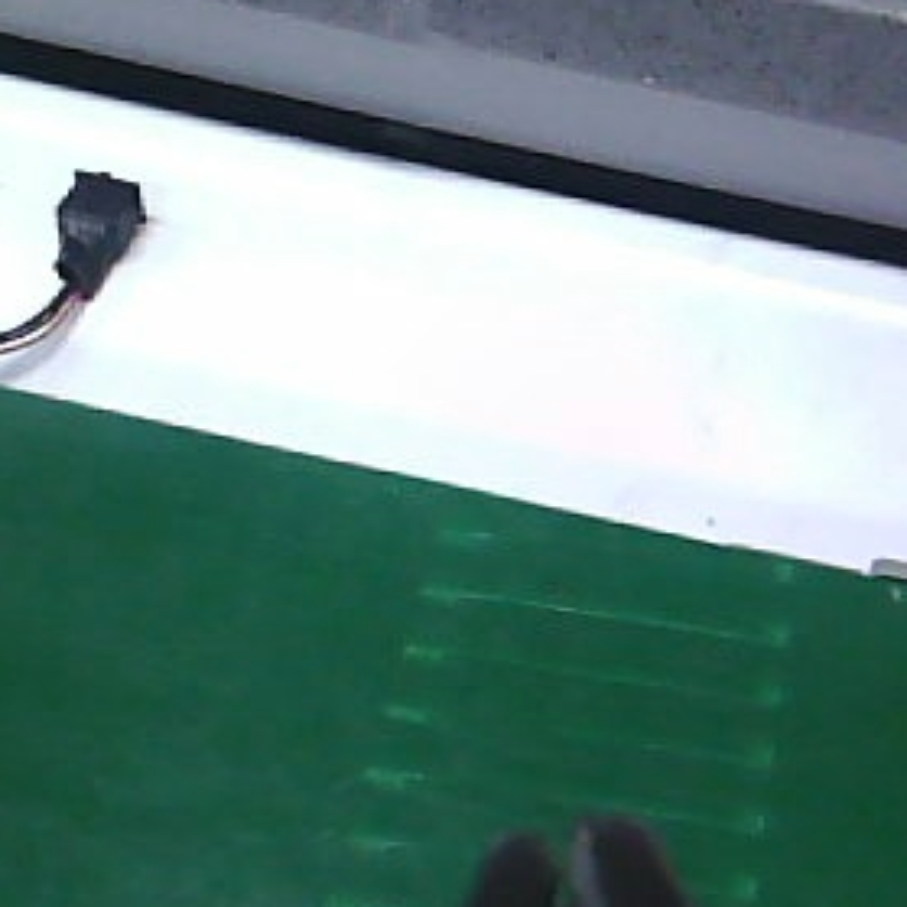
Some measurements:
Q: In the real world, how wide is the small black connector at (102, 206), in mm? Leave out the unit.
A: 23
